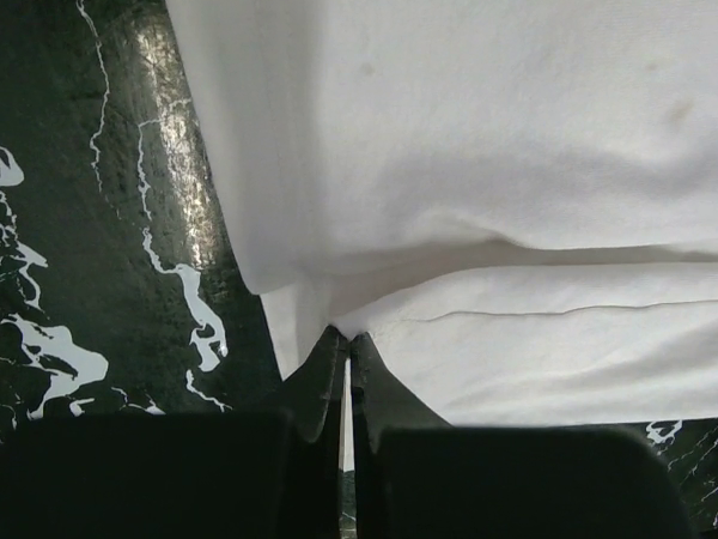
### Compared with the point at (50, 121), is the white cloth @ (510, 167) farther from the camera? Yes or no?
yes

### the depth at the point at (504, 97)? (in centimeters) Number only.
13.4

### What is the true 3D distance from the point at (570, 261) to the white cloth @ (510, 167)? (in centimeters) Number only.
4.7

